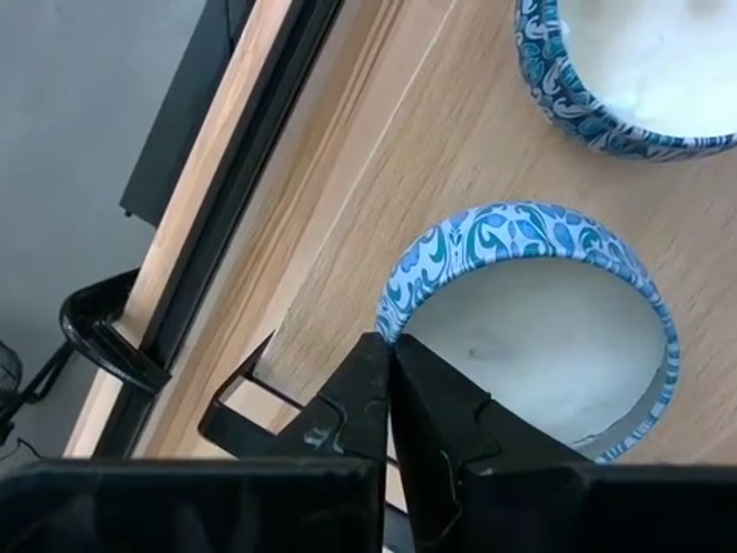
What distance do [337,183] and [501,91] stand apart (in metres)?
0.165

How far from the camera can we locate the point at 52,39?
3.766ft

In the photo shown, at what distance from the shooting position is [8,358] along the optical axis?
1177 mm

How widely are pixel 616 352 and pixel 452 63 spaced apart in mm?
80

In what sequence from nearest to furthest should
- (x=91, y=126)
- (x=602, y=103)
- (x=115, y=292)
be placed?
1. (x=602, y=103)
2. (x=115, y=292)
3. (x=91, y=126)

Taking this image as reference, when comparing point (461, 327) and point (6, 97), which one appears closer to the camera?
point (461, 327)

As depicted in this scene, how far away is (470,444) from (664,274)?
9.7cm

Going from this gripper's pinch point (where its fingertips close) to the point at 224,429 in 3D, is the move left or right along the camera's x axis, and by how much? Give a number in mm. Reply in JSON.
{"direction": "left", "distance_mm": 39}

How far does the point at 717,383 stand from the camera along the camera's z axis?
0.136 metres

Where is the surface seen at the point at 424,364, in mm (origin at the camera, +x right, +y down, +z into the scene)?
(10, 16, 89)

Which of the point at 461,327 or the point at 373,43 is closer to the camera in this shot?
the point at 461,327

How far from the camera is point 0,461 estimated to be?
135.8 centimetres

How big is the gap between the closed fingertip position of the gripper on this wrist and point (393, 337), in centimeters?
1.2

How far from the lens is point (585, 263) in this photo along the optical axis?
0.297ft

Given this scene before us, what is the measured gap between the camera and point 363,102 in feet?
0.906

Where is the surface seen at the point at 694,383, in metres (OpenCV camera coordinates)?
(0.088, 0.029, 0.137)

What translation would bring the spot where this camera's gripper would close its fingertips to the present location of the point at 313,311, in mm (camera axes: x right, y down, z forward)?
(-20, -10, 35)

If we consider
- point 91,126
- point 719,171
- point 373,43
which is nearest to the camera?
point 719,171

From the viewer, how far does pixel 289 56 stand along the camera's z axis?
0.263 meters

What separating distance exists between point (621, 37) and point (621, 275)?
0.047 meters

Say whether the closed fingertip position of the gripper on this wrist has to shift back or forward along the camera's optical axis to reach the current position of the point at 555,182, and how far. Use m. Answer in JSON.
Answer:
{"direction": "forward", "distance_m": 0.021}

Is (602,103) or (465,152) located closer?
(602,103)

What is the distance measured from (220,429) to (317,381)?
0.037 m

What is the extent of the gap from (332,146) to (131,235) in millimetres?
1091

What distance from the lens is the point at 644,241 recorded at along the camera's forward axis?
0.431ft

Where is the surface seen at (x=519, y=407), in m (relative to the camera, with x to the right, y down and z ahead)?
(0.034, 0.030, 0.115)

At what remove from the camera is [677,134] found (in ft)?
0.316
